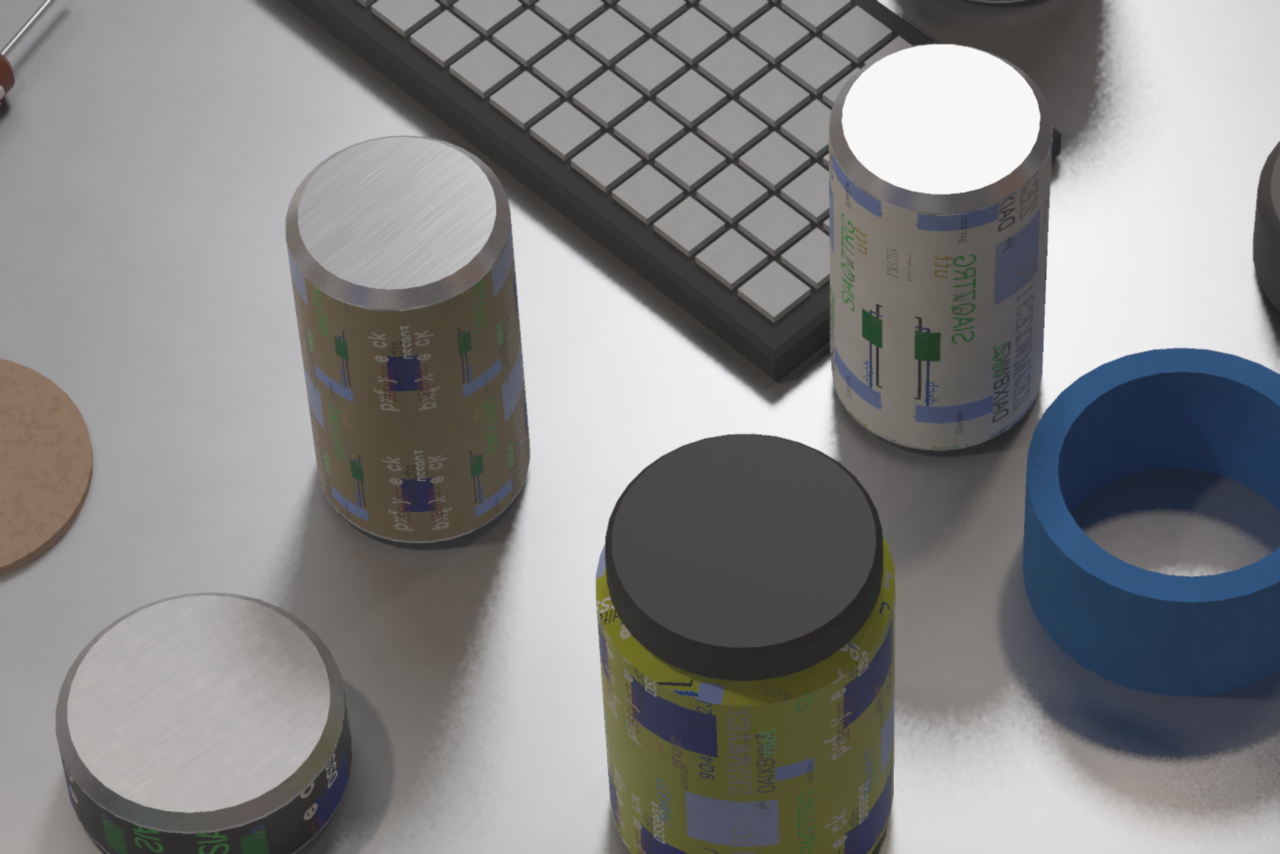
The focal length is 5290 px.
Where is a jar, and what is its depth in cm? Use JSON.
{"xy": [747, 653], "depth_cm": 143.4}
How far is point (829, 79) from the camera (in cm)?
170.7
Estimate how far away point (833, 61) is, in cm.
171.1
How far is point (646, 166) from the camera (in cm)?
168.7
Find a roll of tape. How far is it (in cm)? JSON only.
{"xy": [1123, 598], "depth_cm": 154.4}
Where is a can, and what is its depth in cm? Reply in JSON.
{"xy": [410, 337], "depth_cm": 153.5}
